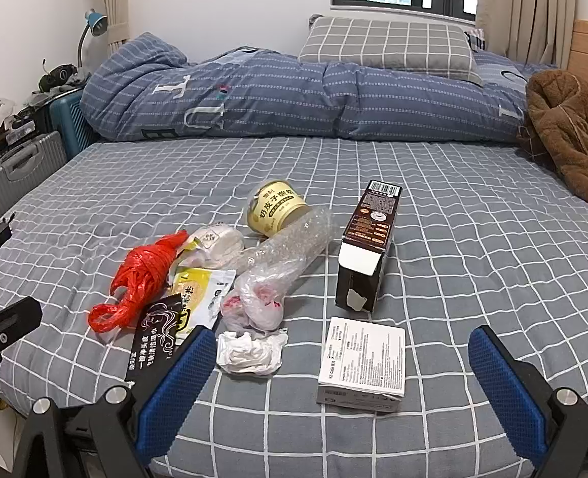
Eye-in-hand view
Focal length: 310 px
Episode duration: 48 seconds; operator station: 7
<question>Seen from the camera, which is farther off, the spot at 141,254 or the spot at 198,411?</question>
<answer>The spot at 141,254.</answer>
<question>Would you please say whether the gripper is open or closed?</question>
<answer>It is open</answer>
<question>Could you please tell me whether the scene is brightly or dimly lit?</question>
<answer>Brightly and evenly lit</answer>
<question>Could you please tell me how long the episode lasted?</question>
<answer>The episode lasted 48 seconds.</answer>
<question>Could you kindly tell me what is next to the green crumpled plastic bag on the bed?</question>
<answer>The crumpled plastic bag on the left is actually red, not green, and it lies next to a black packet.</answer>
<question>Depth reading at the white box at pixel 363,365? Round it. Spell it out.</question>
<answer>Nine inches.</answer>
